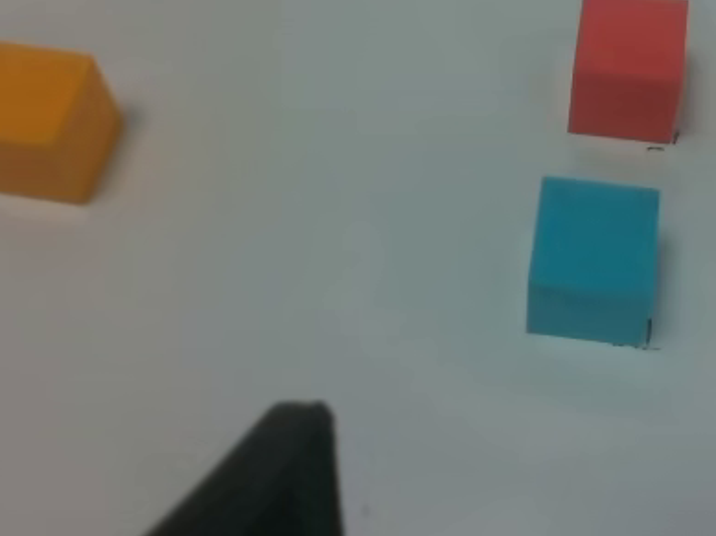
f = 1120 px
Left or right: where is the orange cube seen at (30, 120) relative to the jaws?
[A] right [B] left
B
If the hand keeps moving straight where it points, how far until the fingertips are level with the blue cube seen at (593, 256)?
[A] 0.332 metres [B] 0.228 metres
B
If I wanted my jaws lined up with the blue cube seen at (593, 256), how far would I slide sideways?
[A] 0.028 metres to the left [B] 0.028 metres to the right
B
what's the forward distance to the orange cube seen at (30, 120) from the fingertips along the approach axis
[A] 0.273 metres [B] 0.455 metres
A
